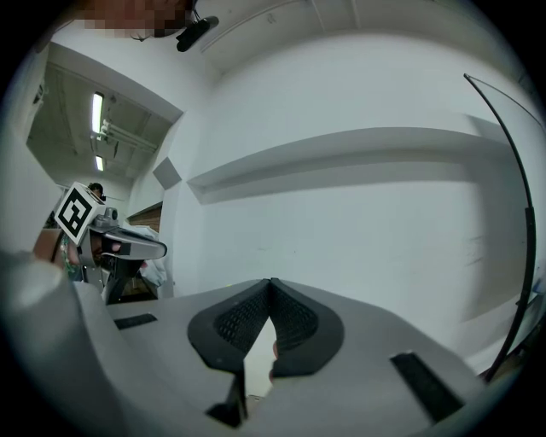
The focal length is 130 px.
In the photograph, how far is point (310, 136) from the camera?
1.412 feet

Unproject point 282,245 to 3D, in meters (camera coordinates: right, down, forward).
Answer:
(0.040, 0.140, 0.595)

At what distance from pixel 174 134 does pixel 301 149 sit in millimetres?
977

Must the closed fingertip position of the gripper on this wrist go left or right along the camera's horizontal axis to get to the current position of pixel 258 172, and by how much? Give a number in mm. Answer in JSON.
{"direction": "left", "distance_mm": 81}

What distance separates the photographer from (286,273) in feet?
1.85

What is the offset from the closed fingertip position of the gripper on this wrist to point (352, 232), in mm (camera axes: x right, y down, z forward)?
(320, 14, 358)

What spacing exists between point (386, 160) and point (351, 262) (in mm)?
462

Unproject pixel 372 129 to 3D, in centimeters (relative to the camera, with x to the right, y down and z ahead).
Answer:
(34.5, -30.4, 33.6)

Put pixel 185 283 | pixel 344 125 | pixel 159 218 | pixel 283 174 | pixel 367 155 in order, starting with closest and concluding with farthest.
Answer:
pixel 344 125 → pixel 367 155 → pixel 283 174 → pixel 185 283 → pixel 159 218

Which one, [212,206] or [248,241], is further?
[212,206]

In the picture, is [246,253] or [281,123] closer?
[281,123]

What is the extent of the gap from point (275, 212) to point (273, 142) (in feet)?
1.05

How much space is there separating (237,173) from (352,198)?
63.7 cm

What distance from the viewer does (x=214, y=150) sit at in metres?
0.70

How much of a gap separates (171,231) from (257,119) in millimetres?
916

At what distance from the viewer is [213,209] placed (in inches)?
34.17

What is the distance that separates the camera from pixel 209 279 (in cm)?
79.8

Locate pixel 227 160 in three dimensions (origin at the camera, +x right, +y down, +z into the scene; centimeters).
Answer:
(-24.5, -28.7, 62.2)

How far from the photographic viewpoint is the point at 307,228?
553mm

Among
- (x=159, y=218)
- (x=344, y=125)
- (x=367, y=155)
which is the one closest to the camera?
(x=344, y=125)

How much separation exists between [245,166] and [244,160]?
0.174 feet

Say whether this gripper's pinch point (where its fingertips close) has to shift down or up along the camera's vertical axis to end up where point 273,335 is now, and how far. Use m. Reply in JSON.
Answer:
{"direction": "down", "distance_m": 0.377}

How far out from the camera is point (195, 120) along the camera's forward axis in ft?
2.81

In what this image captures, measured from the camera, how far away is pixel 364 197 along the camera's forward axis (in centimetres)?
45.9

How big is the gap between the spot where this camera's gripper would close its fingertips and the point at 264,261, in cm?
55.1

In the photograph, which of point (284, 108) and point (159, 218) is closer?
point (284, 108)

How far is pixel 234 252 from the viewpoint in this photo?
2.378ft
